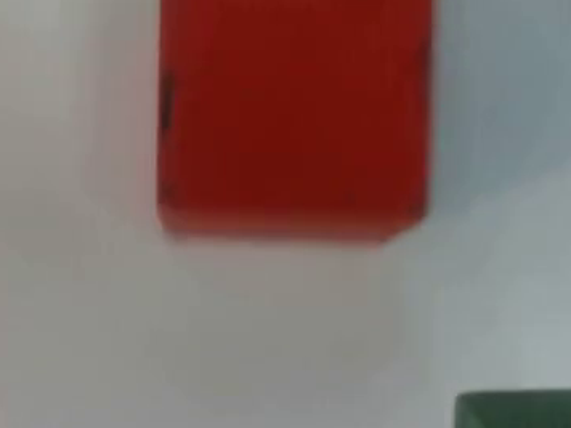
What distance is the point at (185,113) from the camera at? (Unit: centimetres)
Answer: Somewhere near 18.1 centimetres.
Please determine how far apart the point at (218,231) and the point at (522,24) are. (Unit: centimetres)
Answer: My estimate is 8.9 centimetres.
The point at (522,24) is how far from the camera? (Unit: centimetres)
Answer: That's 24.0 centimetres.
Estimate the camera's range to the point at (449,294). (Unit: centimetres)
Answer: Roughly 23.2 centimetres.
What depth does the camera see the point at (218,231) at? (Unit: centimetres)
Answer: It's about 22.8 centimetres away.
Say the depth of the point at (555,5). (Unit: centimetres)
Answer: It's 24.1 centimetres away.
